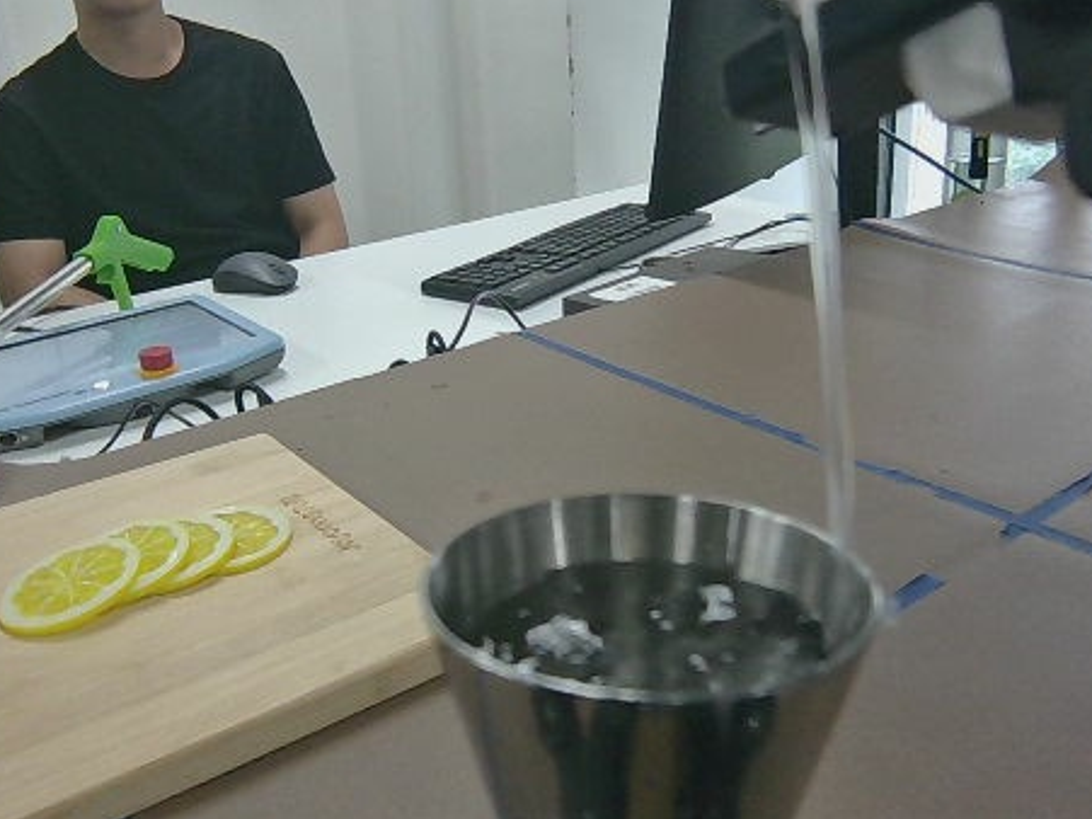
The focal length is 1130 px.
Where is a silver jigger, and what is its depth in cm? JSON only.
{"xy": [647, 769], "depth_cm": 10.2}
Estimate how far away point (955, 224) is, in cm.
108.0
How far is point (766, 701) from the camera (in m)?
0.101
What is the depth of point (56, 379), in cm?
99.1
